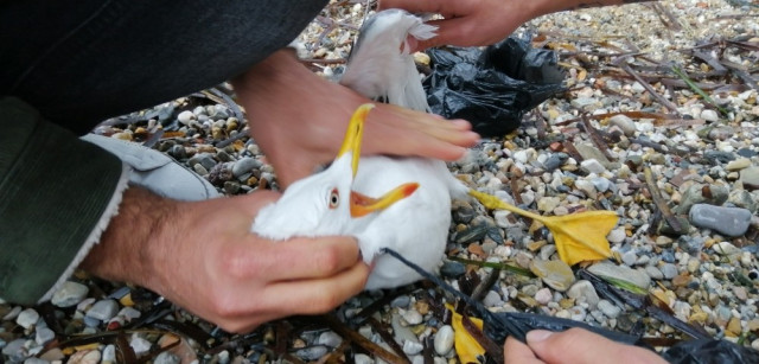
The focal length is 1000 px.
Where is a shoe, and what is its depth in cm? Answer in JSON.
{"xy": [157, 170], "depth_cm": 84.0}
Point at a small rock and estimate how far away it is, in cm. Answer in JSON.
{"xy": [622, 274], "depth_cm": 78.9}
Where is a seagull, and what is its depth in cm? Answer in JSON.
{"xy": [375, 176], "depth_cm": 73.0}
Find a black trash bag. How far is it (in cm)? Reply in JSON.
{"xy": [491, 83], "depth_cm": 96.8}
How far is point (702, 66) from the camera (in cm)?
114.4
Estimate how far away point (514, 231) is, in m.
0.838
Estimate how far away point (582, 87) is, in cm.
109.3
